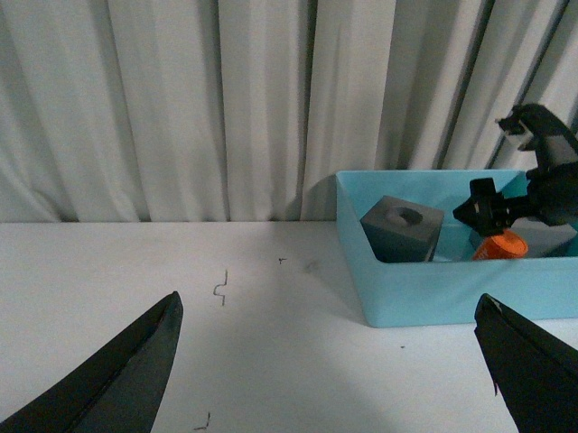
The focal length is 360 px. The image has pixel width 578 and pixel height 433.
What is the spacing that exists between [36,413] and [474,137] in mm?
620

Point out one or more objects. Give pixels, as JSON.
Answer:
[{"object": "box", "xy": [424, 289]}]

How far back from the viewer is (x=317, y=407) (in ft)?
1.138

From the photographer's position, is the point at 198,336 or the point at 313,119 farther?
the point at 313,119

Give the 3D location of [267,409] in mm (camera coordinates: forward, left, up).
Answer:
(345, 20, -181)

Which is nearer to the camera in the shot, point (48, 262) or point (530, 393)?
point (530, 393)

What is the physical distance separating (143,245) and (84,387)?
53.5 cm

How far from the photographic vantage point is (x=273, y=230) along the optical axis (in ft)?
1.987

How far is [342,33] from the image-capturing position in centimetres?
45.1

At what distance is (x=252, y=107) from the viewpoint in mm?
507

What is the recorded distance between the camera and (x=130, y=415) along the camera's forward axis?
2.94 inches

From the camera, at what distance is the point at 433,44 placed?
490 mm

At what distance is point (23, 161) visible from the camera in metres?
0.549

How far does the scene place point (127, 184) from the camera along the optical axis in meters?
0.584

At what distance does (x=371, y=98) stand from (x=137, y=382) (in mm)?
502

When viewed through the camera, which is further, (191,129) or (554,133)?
(191,129)

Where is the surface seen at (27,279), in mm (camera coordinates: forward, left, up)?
(498, 365, -80)

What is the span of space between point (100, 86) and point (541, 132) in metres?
0.531
